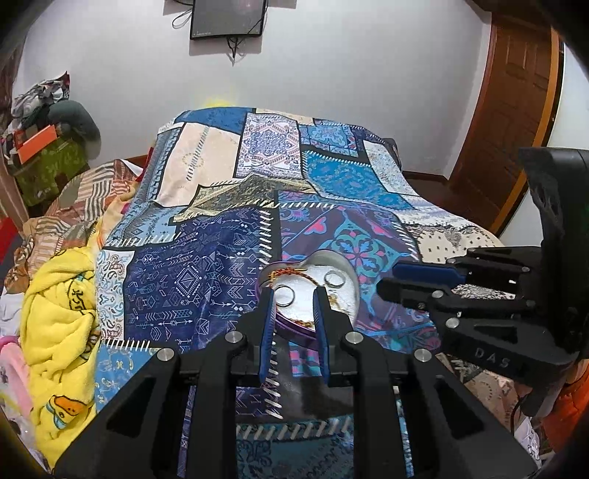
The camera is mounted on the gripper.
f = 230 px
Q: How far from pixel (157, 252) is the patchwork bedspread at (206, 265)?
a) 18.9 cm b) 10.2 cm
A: b)
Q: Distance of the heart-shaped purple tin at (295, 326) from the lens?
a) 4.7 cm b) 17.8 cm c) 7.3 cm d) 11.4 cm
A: b)
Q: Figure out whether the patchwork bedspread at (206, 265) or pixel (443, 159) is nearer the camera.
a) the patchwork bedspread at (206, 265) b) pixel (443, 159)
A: a)
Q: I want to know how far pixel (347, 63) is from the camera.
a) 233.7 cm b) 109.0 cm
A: b)
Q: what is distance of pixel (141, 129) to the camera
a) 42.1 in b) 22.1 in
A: a)
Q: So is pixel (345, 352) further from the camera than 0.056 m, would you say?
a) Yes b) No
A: a)
